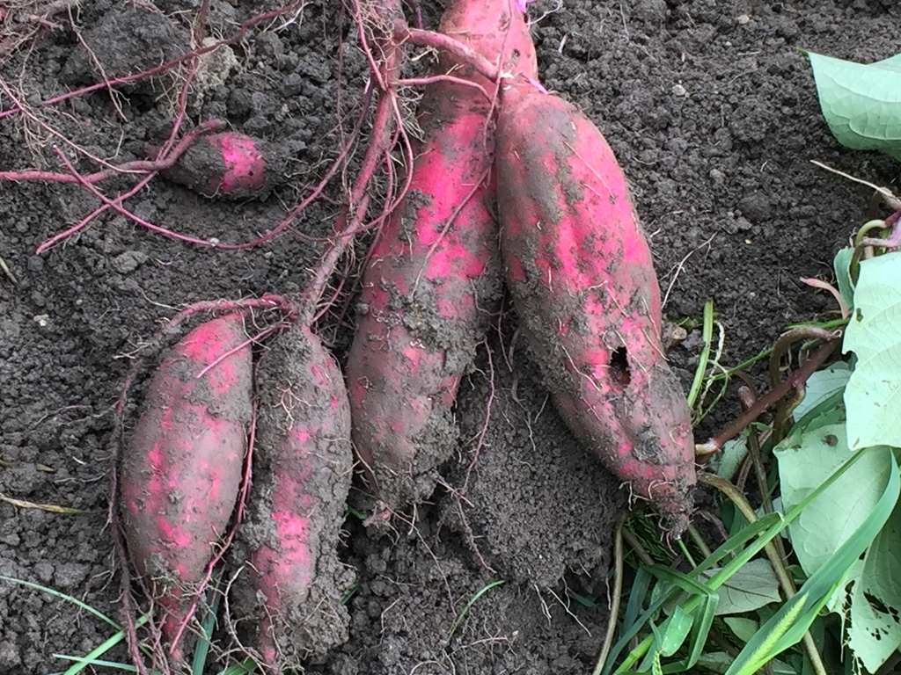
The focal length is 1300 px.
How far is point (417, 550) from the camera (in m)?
0.587
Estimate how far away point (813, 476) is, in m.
0.573
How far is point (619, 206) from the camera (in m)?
0.575
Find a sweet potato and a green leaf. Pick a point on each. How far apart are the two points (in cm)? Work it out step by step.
Sweet potato: pixel (589, 297), depth ≈ 56.9 cm
Green leaf: pixel (835, 499), depth ≈ 56.8 cm
Offset across the image ≈ 13.9 cm
Depth offset = 56.9 - 56.8 = 0.1 cm
Total distance = √(offset across the image² + depth offset²) = √(13.9² + 0.1²) = 13.9 cm
